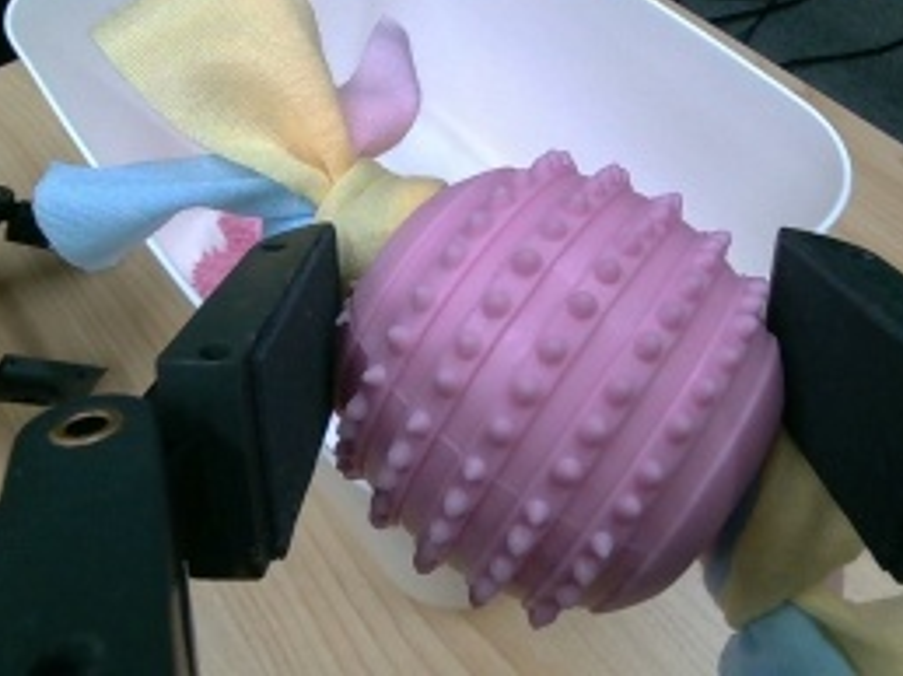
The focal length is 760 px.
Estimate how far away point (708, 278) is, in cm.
8.9
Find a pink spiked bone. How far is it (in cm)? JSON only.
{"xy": [561, 387], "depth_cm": 8.2}
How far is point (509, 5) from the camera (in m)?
0.327
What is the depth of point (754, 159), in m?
0.265
